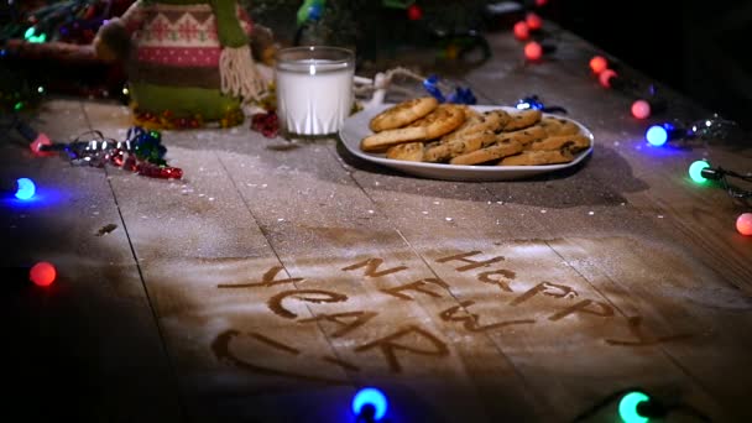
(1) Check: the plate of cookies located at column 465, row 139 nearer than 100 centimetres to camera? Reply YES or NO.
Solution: NO
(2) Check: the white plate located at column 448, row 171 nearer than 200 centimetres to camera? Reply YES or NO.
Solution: YES
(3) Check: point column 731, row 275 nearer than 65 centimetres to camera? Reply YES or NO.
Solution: NO
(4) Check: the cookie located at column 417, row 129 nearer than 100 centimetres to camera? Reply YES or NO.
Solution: NO
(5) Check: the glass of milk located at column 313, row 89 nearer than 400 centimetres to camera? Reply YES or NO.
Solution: YES
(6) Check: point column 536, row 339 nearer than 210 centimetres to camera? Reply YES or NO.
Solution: YES
